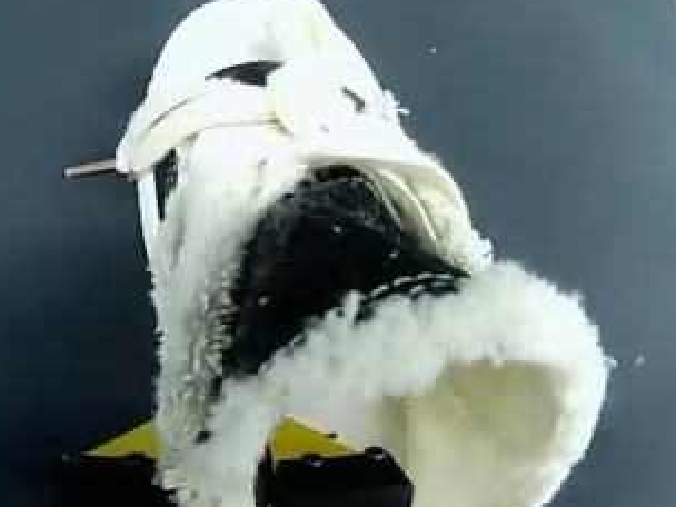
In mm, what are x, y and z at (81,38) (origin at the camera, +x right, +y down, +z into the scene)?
(-108, -96, 168)

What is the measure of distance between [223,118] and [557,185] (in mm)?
199

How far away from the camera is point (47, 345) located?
143 millimetres

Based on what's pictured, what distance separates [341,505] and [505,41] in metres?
0.265

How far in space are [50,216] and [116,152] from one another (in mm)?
36

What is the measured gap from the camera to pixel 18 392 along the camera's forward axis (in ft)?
0.444

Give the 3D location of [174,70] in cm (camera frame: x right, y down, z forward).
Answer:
(-4.6, -5.5, 12.6)

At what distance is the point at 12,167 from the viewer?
149 millimetres

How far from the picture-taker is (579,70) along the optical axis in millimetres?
273

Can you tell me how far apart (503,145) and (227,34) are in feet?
0.511

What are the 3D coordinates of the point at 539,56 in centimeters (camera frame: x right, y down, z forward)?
(13.3, -11.9, 25.9)

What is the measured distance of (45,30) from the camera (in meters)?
0.163

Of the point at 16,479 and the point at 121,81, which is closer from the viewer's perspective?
the point at 16,479

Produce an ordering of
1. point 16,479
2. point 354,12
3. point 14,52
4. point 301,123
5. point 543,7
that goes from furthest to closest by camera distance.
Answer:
point 543,7, point 354,12, point 14,52, point 16,479, point 301,123

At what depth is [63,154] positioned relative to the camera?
0.516 feet

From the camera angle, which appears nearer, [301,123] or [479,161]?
[301,123]

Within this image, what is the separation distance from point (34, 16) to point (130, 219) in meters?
0.114

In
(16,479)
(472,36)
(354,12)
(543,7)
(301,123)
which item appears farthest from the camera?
(543,7)

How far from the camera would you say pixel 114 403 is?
0.147 metres

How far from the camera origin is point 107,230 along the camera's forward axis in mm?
158

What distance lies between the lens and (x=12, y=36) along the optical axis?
0.158 metres

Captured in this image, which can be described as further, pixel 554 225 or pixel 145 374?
pixel 554 225

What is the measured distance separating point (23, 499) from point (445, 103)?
0.831ft
